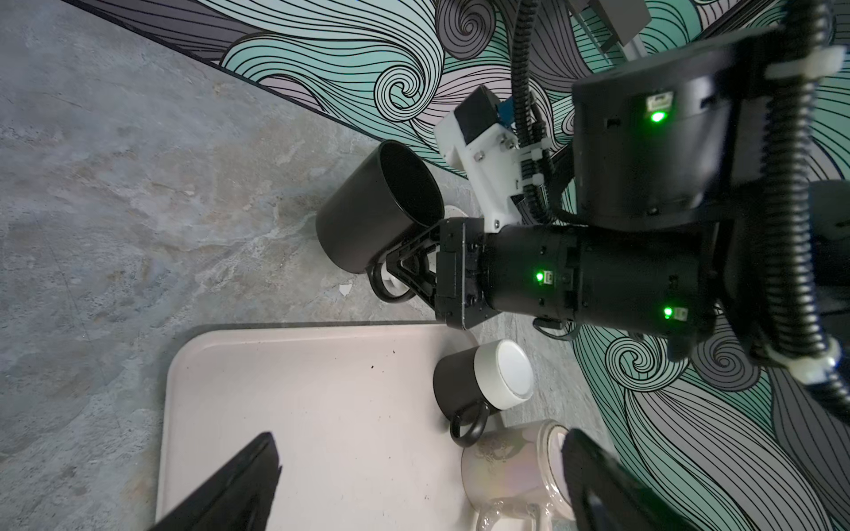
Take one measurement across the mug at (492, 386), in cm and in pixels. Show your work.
Actual size ~ 12.3 cm
Edge pixels: (440, 408), (532, 370)
Size in the image = sqrt((532 - 440)**2 + (408 - 370)**2) = 100 px
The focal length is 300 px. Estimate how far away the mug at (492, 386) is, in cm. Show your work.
Depth = focal length * actual size / size in the image = 300 * 12.3 / 100 = 36.9 cm
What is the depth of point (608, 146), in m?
0.128
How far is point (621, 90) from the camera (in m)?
0.117
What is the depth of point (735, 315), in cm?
12.5
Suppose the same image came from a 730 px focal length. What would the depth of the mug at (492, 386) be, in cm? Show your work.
Depth = focal length * actual size / size in the image = 730 * 12.3 / 100 = 89.8 cm
